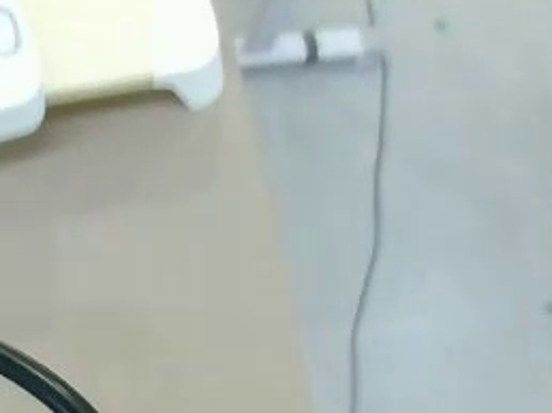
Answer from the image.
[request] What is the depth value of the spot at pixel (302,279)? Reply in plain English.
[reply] The distance between the lens and the spot at pixel (302,279) is 1.4 m.
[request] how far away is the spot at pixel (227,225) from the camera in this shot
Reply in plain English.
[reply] The z-distance from the camera to the spot at pixel (227,225) is 0.5 m.
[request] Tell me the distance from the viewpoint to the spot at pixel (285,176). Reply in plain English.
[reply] Looking through the camera, the spot at pixel (285,176) is about 1.4 m away.
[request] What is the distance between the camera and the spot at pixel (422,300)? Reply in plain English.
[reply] The spot at pixel (422,300) appears at a camera distance of 1.4 m.
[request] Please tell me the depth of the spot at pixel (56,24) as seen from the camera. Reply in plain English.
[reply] Relative to the camera, the spot at pixel (56,24) sits at a depth of 0.4 m.
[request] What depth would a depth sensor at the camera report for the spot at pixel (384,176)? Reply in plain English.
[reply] In camera coordinates, the spot at pixel (384,176) has a depth of 1.5 m.
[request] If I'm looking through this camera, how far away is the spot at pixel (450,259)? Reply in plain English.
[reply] The photo places the spot at pixel (450,259) at a depth of 1.5 m.
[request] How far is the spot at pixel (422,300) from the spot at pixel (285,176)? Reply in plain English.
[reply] A straight line from the spot at pixel (422,300) to the spot at pixel (285,176) would be 0.3 m long.
